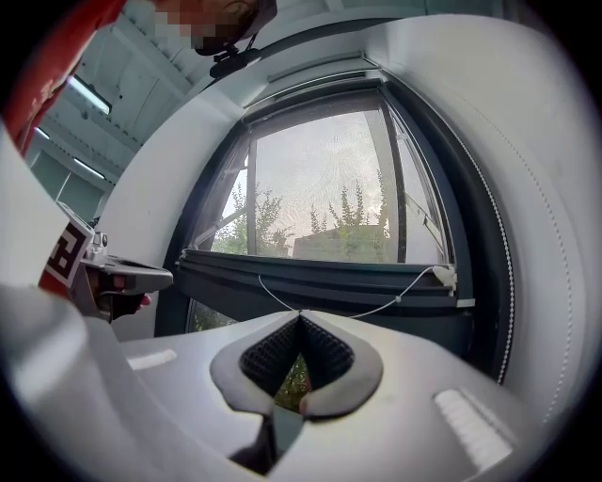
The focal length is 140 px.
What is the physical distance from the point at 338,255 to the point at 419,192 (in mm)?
359

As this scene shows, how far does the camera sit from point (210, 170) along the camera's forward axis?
0.490 m

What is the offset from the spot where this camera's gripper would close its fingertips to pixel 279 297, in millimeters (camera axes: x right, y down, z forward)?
(-24, 39, 117)

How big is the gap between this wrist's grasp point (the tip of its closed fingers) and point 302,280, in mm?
112

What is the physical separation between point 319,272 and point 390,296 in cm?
10.6

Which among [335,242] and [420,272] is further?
[335,242]

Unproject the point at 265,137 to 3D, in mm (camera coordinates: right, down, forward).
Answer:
(-182, -565, 673)

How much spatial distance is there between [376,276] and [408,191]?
383mm

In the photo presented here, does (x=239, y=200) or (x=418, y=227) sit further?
(x=239, y=200)

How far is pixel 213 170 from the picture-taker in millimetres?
497

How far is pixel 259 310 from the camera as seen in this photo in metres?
0.233

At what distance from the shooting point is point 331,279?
7.98 inches

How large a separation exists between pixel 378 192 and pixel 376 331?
1.788 ft

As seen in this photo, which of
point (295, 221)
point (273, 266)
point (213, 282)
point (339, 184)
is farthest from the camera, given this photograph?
point (295, 221)

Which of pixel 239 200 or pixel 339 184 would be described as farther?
pixel 239 200

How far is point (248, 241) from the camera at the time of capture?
0.713 m

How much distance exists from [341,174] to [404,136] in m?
0.271

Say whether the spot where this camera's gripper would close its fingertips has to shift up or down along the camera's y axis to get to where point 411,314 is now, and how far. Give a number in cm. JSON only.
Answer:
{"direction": "down", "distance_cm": 4.4}

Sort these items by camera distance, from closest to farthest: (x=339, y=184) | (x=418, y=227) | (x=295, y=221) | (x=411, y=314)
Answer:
(x=411, y=314), (x=418, y=227), (x=339, y=184), (x=295, y=221)

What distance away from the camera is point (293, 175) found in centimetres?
61.7

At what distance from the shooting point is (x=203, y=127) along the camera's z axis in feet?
1.434

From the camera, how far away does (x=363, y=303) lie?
0.569ft

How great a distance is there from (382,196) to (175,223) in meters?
0.747

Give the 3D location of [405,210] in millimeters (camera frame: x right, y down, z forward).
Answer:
(356, -104, 409)

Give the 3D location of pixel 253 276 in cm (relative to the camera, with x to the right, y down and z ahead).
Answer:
(-8.4, 6.4, 25.3)

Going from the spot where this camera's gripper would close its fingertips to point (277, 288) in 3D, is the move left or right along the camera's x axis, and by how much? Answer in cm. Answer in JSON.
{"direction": "left", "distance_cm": 2.9}

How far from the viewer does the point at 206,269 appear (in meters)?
0.317
